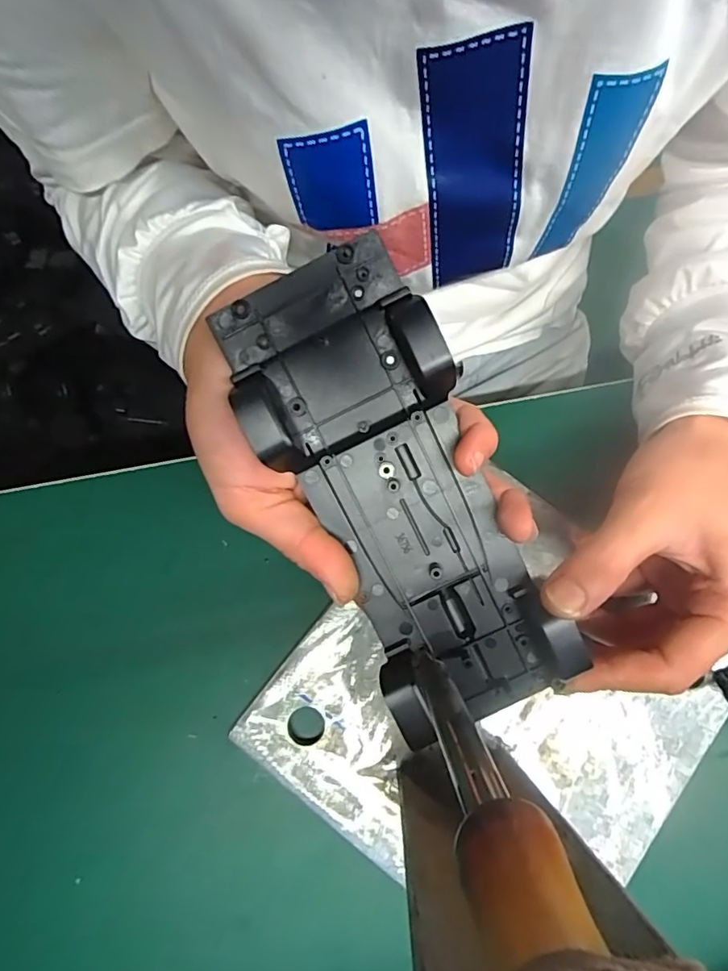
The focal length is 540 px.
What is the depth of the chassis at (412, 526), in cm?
20.8
